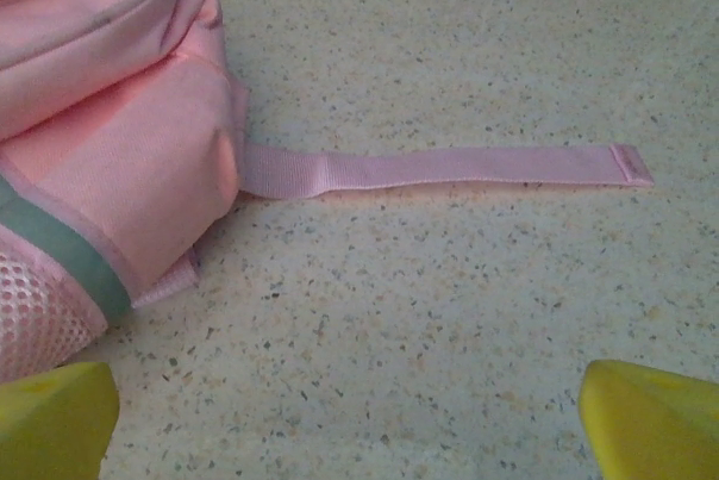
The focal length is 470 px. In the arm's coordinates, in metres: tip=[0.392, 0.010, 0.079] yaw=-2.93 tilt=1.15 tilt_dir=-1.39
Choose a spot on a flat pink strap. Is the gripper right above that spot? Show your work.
Flat pink strap: at (457, 168)
Where the gripper would land: (330, 462)
Gap right in the picture: about 0.060 m
Gap up in the picture: about 0.129 m
Picture right, in the arm's axes = (cos(yaw), sin(yaw)) = (cos(-2.93), sin(-2.93)) = (-0.978, -0.210)
Picture up, in the arm's axes = (-sin(yaw), cos(yaw)) = (0.210, -0.978)
Move = gap right * picture right + gap up * picture up = 0.060 * (-0.978, -0.210) + 0.129 * (0.210, -0.978) = (-0.032, -0.139) m
New position = tip + move = (0.392, 0.010) + (-0.032, -0.139) = (0.360, -0.129) m
Length of the move = sqrt((-0.032)^2 + (-0.139)^2) = 0.143 m
Lined up (within 0.02 m)? 0.143 >= 0.02, so no
